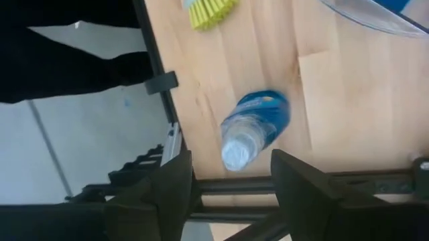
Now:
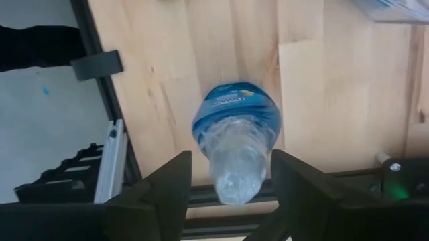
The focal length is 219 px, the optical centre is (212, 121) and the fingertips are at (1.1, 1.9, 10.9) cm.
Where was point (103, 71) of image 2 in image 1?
[164, 87]
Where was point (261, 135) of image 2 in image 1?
[260, 127]
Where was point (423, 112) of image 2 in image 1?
out of view
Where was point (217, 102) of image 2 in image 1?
[242, 106]
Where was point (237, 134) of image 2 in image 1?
[240, 126]
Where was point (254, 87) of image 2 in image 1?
[277, 93]
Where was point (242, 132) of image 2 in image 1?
[245, 124]
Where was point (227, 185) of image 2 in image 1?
[228, 155]
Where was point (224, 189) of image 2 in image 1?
[228, 157]
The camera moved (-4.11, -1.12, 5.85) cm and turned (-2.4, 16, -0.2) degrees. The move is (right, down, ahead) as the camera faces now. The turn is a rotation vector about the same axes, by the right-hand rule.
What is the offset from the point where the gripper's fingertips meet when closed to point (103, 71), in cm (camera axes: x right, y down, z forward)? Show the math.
Same point in image 1: (164, 87)
Lens distortion: small, but the shift is too small to rely on once the turn is undone
Depth ≈ 25.1 cm
Right of the camera = (x - centre x) × depth / focal length = (103 - 212) × 25.1 / 219 = -12.5 cm
Down from the camera = (y - centre y) × depth / focal length = (71 - 121) × 25.1 / 219 = -5.7 cm
Offset = (right, down, depth) - fingertips = (-12.5, -5.7, 25.1) - (1.1, 1.9, 10.9) = (-13.6, -7.6, 14.2) cm
Between the fingers? no
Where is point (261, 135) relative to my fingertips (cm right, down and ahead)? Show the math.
Same point in image 1: (260, 127)
Lens distortion: small
Corrected for the turn = (260, 127) rotated by (2.4, -16, 0.2) degrees = (198, 118)
Disparity in x = 198 - 261 = -63 px
Pixels from centre = 198 - 212 = -14 px
Depth = (focal length × move right - pixels from centre × move ahead) / disparity = (219 × (-4.11) - (-14) × 5.85) / (-63) = (-900.09 - (-81.9)) / (-63) = -818.19 / (-63) = 13.0 cm
Right of the camera = (x - centre x) × depth / focal length = (261 - 212) × 13.0 / 219 = 2.9 cm
Down from the camera = (y - centre y) × depth / focal length = (135 - 121) × 13.0 / 219 = 0.8 cm
Offset = (right, down, depth) - fingertips = (2.9, 0.8, 13.0) - (1.1, 1.9, 10.9) = (1.8, -1.1, 2.1) cm
Between the fingers? no
